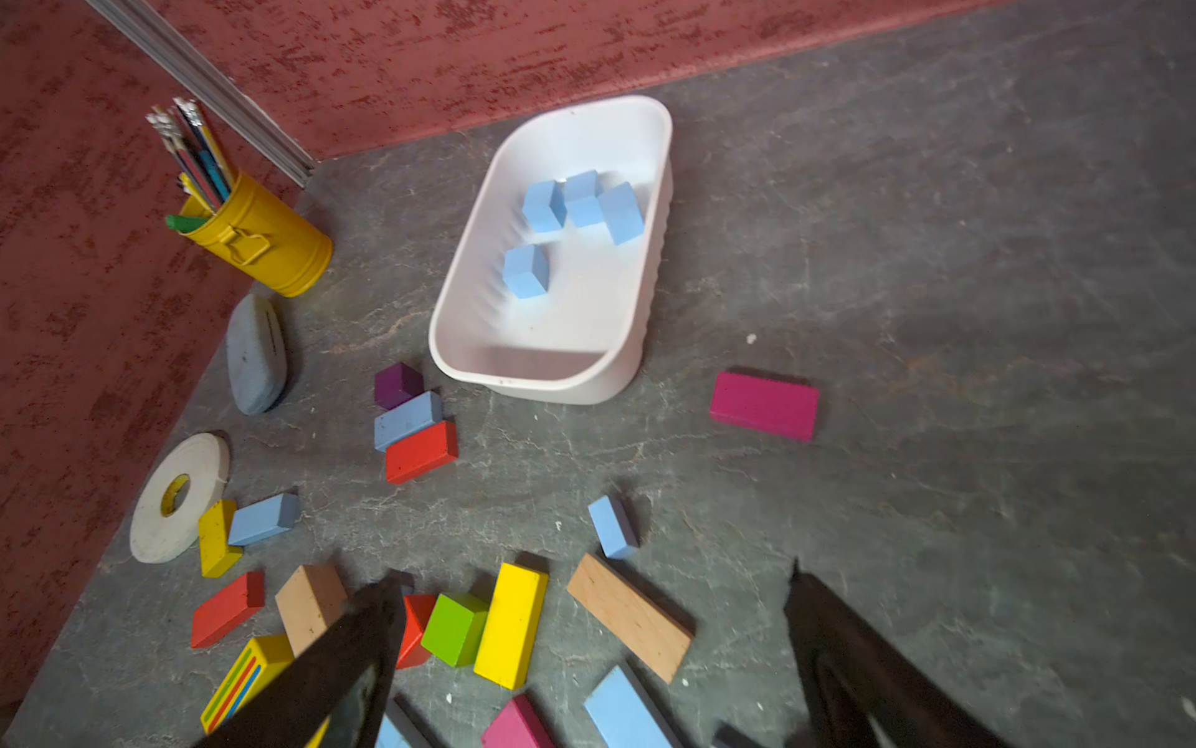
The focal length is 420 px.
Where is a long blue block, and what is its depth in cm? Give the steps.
Location: (268, 518)
Edges: (229, 532), (298, 506)
Span in pixels = √((298 − 229)² + (532 − 506)²) = 74 px
True span ≈ 6.7 cm
Distance from the camera = focal length × true span / span in pixels = 420 × 6.7 / 74 = 38.0 cm
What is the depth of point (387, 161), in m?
0.58
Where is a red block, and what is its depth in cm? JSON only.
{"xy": [238, 601], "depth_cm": 35.0}
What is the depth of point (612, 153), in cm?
38.5
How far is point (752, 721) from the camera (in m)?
0.22
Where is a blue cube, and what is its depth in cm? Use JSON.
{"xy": [525, 266], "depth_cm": 35.8}
